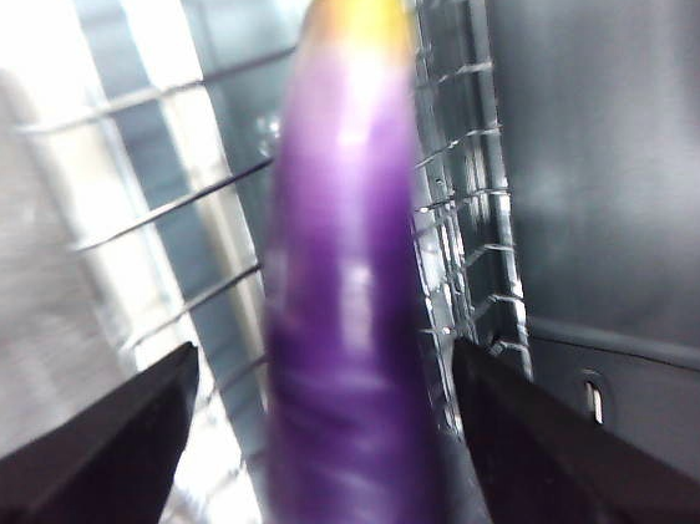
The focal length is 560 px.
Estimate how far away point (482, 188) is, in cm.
29.3
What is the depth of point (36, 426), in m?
0.176
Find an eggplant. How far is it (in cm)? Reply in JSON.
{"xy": [346, 300], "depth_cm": 10.1}
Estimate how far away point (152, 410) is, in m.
0.094
